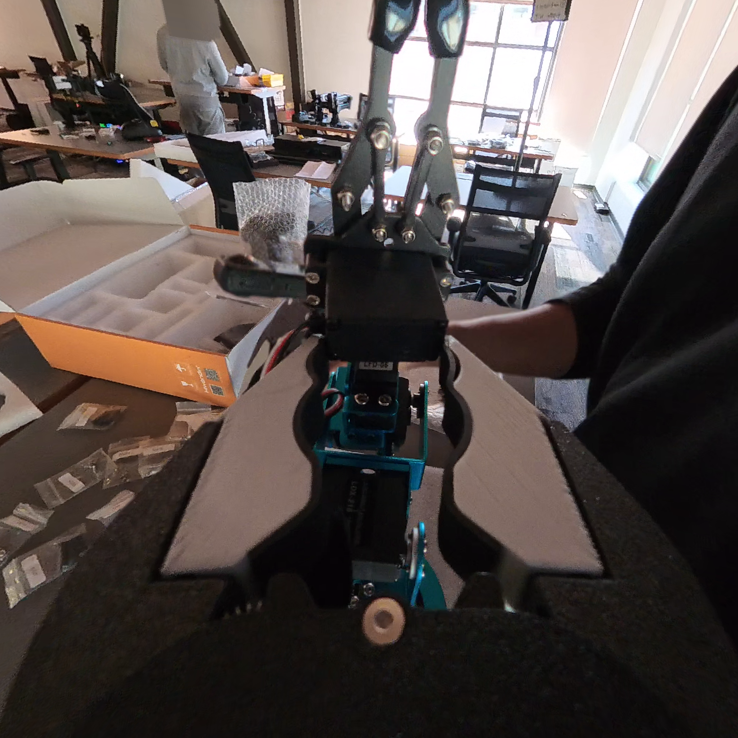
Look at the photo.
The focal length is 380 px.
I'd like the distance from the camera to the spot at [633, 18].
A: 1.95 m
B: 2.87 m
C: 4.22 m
C

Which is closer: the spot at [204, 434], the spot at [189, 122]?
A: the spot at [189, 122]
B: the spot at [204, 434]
B

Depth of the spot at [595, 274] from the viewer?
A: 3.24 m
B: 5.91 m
A

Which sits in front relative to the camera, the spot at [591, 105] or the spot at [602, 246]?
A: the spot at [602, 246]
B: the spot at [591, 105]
A

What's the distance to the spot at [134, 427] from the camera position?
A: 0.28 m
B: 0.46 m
B

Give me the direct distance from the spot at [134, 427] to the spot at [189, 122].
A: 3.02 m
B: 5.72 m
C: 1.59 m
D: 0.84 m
A

